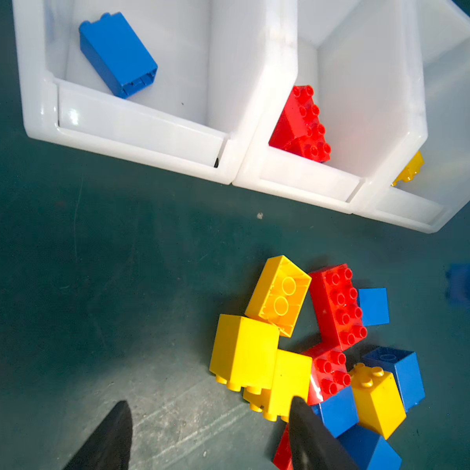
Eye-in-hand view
To bring the small yellow brick seen at (272, 402) and the gripper together by moving only the gripper, which way should it go in the camera view: left or right?

right

Starting a slow upward pan at the bottom of the picture, which would a viewer see before the other: the small yellow brick seen at (272, 402) or the yellow lego seen at (277, 299)?

the small yellow brick

